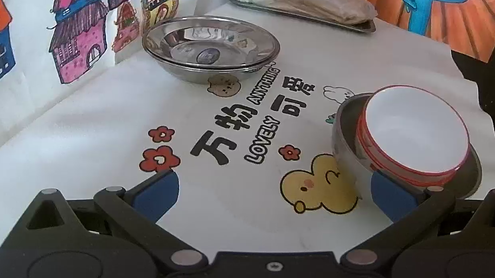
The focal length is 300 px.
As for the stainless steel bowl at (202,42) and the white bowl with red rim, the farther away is the stainless steel bowl.
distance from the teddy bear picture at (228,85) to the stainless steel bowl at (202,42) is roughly 9.6 cm
